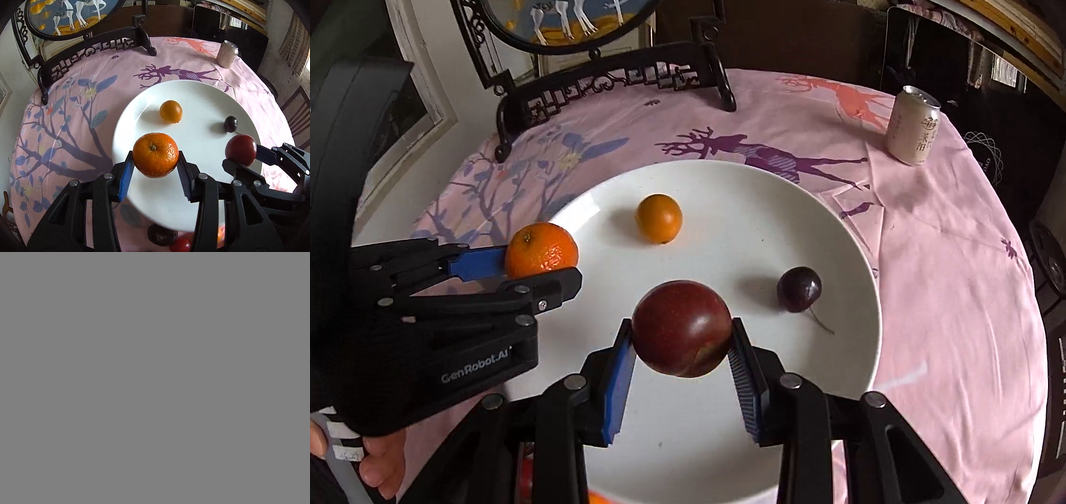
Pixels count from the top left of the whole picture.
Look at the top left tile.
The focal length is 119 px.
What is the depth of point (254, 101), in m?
0.25
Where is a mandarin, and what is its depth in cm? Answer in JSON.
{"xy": [155, 154], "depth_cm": 10.0}
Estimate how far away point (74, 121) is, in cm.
20.6
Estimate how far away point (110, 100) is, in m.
0.23
